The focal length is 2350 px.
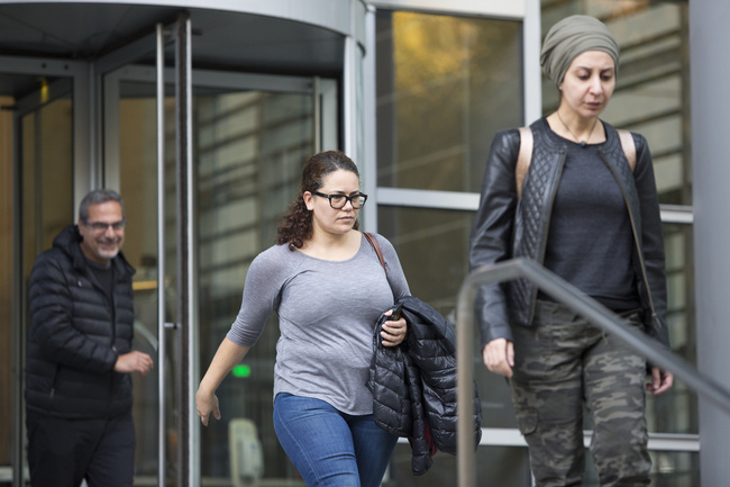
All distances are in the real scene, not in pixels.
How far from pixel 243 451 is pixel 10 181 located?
2864 millimetres

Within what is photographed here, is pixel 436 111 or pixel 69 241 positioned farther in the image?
pixel 436 111

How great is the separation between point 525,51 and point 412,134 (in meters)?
1.05

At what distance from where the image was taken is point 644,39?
1603 cm

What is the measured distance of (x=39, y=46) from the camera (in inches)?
527

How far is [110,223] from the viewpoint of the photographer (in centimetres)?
1204

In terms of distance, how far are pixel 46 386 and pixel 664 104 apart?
575 cm

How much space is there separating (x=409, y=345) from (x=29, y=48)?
5.83 meters

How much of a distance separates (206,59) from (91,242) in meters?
2.09

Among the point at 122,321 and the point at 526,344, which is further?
the point at 122,321

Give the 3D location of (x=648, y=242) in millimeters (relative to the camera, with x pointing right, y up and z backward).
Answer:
(898, 4, -7430)

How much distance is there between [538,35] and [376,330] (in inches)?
296

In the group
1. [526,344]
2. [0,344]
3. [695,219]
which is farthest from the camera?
[0,344]

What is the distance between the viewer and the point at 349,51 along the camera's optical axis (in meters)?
13.2

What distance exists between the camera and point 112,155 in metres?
13.9

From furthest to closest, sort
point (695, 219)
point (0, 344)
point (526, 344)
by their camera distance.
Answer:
1. point (0, 344)
2. point (695, 219)
3. point (526, 344)

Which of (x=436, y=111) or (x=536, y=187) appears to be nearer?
(x=536, y=187)

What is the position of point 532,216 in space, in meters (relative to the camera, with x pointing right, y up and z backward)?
(0.51, 0.08, -7.18)

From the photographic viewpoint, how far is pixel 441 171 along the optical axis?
1490 centimetres

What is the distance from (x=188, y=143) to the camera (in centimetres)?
1208

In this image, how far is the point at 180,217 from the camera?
1204cm

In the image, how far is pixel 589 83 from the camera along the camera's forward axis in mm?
7168

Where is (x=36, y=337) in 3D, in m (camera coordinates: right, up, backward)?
(-1.65, -0.47, -11.77)
